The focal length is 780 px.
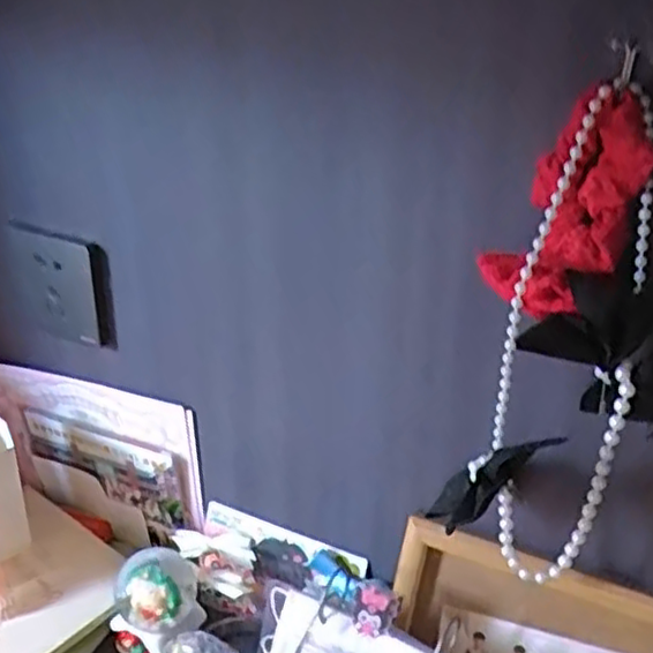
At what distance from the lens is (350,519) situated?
1.983ft

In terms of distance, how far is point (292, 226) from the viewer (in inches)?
20.16

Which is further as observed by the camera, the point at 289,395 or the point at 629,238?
the point at 289,395

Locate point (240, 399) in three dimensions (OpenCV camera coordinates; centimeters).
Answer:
(-6.9, 5.9, 62.5)

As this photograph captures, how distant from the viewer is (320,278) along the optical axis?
1.753ft

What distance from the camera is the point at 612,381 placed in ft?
1.345

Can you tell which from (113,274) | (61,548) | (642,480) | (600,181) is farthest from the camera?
(61,548)

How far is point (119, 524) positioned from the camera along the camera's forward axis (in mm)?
739

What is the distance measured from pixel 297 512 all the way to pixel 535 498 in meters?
0.203

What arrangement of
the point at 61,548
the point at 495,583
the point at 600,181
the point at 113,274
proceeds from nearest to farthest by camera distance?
the point at 600,181 < the point at 495,583 < the point at 113,274 < the point at 61,548

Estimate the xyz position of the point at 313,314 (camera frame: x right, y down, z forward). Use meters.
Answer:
(-0.010, -0.009, 0.556)

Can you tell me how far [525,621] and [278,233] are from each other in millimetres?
311

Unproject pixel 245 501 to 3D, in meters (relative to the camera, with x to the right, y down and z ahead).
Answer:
(-0.068, 0.146, 0.646)

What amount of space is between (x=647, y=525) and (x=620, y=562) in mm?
35

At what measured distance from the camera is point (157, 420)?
64.3 centimetres

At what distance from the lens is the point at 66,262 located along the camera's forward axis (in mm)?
598

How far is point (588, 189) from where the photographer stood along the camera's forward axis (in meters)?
0.405

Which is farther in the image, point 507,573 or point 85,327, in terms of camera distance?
point 85,327

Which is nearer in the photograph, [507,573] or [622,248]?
[622,248]

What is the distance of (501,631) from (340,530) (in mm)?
144

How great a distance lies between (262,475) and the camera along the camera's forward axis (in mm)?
635

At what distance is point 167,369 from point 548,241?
33.9 cm

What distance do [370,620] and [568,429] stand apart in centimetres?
17.7
